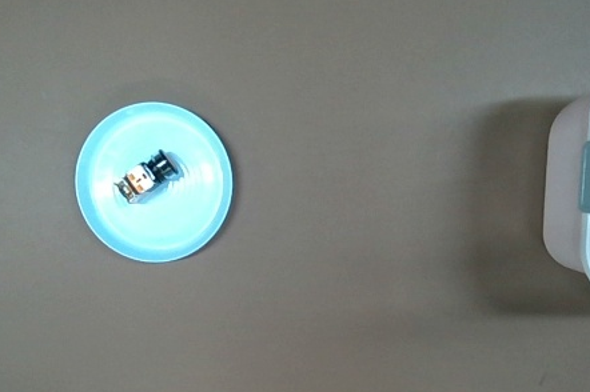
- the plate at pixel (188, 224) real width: 0.185 metres
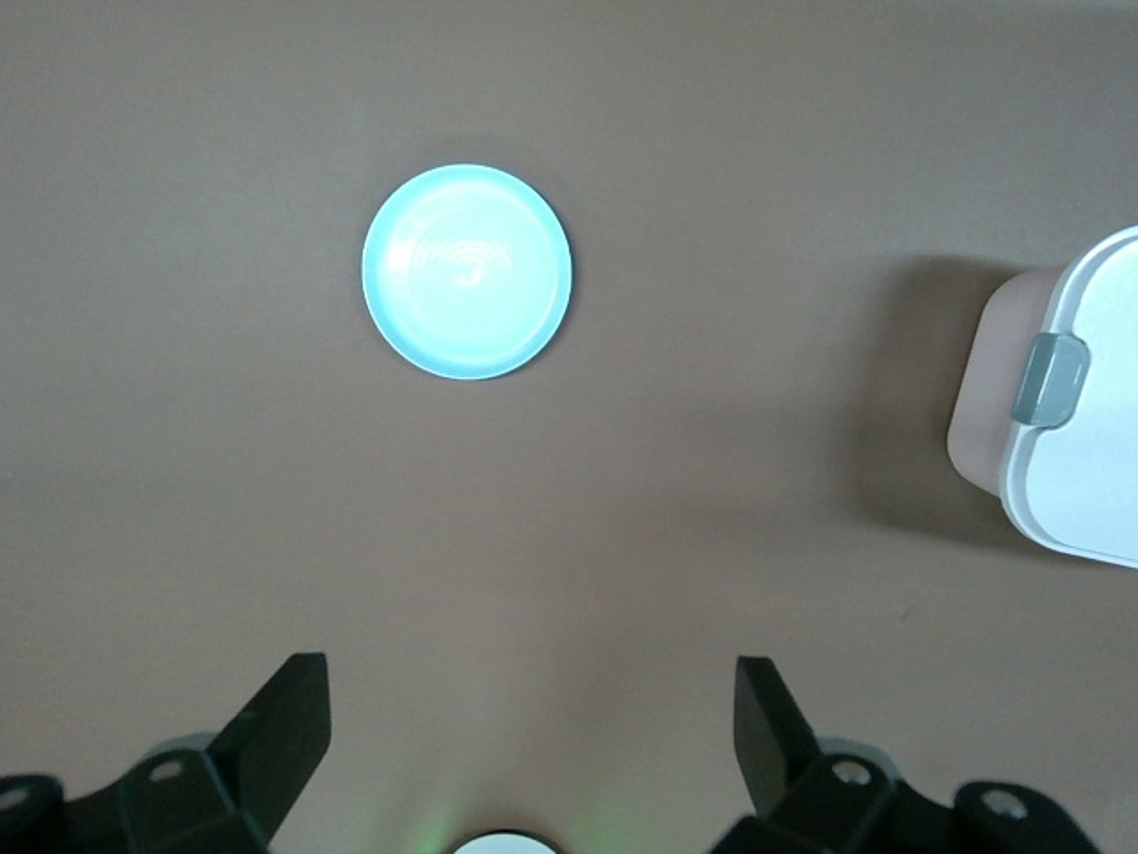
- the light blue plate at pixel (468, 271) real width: 0.187 metres
